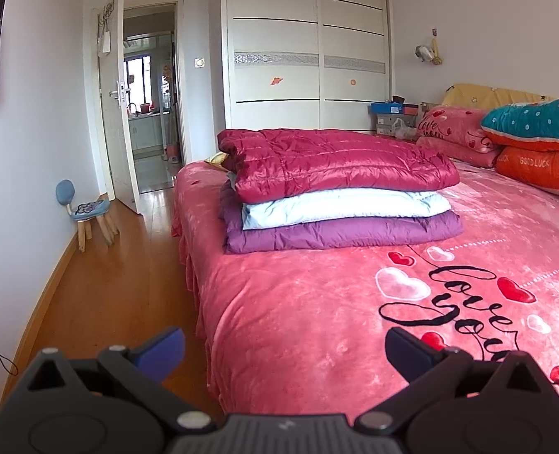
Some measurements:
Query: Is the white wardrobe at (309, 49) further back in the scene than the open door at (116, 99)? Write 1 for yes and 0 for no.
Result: 1
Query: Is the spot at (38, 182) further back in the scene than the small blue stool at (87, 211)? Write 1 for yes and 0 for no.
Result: 0
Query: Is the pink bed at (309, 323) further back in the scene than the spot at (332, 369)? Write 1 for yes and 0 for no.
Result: 1
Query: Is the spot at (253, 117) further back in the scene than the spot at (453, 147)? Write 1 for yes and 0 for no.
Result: 1
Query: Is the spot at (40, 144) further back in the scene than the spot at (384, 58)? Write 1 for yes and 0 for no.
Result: 0
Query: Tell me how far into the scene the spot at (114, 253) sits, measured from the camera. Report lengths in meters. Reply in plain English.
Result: The camera is separated from the spot at (114, 253) by 1.43 m.
